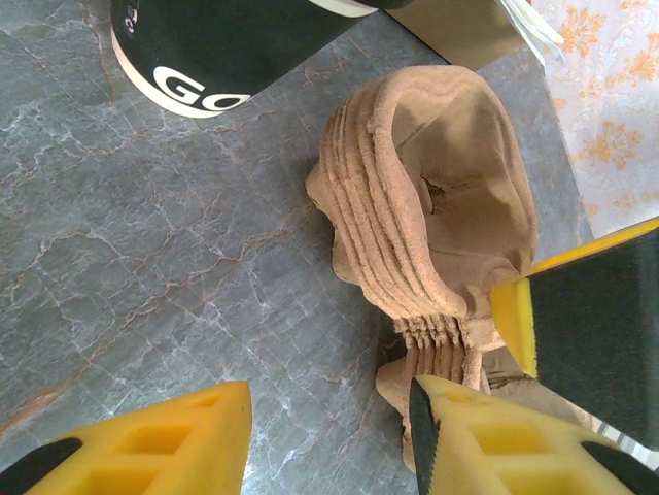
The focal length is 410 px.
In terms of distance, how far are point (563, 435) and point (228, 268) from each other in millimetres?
140

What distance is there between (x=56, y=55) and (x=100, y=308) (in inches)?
3.79

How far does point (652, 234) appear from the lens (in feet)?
0.34

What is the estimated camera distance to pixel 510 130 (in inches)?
8.05

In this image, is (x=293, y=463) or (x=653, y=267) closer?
(x=653, y=267)

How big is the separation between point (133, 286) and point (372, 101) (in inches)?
4.42

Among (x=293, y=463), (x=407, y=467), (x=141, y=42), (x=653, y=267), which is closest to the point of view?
(x=653, y=267)

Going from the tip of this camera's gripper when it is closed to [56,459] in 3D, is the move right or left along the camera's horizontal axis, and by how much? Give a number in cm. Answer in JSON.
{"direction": "left", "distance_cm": 4.1}

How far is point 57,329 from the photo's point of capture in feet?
0.44

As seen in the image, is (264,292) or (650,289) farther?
(264,292)

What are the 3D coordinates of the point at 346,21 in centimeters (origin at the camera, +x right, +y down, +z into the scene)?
(0.6, -6.6, 11.7)

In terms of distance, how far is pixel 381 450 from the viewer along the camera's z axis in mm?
212

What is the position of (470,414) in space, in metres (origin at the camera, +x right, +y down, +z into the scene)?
(0.026, 0.029, 0.072)

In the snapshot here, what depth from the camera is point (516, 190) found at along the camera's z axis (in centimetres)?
20.3

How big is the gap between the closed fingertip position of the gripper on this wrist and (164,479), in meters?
0.04

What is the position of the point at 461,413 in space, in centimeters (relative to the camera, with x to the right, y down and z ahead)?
(2.5, 2.9, 7.2)

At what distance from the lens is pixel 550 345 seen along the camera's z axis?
0.13 m

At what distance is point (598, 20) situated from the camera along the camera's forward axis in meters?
0.47

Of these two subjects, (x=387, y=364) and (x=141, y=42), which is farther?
(x=387, y=364)

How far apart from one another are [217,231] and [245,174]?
32 mm

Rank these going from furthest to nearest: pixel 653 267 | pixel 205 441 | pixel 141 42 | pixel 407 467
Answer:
1. pixel 407 467
2. pixel 141 42
3. pixel 653 267
4. pixel 205 441

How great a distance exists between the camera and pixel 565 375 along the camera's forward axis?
12.5cm

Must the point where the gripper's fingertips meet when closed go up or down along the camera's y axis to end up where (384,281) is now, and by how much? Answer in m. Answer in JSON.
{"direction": "up", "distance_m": 0.022}

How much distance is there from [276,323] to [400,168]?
90 mm

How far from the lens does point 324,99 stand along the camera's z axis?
23.6 cm

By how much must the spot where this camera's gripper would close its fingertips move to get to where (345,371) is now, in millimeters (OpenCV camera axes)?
(10, 28, 113)

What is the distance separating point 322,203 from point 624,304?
0.12 metres
